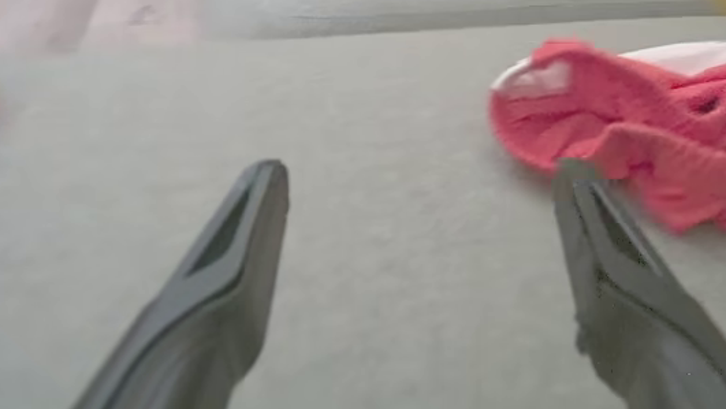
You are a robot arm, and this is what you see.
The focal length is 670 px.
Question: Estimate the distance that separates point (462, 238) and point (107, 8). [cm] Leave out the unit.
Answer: 156.9

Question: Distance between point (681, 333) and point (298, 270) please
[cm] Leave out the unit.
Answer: 19.0

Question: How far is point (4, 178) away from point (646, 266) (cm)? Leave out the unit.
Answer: 29.0

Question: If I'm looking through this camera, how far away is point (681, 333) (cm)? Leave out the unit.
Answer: 7.0

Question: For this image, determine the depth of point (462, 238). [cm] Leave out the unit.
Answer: 26.4

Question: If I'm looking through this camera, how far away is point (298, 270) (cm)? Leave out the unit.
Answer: 25.1

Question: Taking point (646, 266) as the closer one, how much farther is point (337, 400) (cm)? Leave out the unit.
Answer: 12.9

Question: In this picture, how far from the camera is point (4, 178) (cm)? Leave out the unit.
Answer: 30.0

